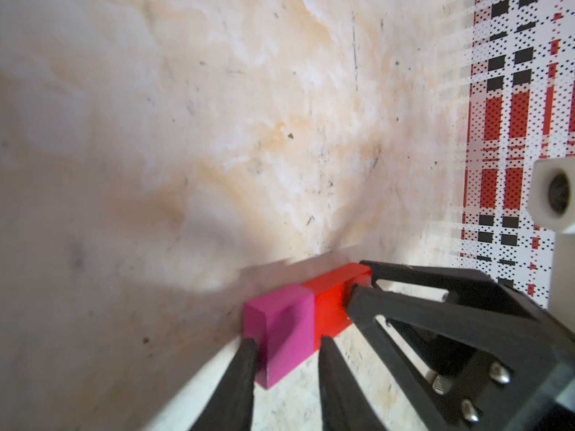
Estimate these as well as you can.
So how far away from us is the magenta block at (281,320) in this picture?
Approximately 0.101 metres
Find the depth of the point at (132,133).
Approximately 0.070 metres
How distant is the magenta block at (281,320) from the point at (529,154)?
Approximately 0.538 metres
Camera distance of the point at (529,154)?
Approximately 0.414 metres
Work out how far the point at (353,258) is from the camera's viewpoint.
Approximately 0.168 metres
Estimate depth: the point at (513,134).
Approximately 0.426 metres
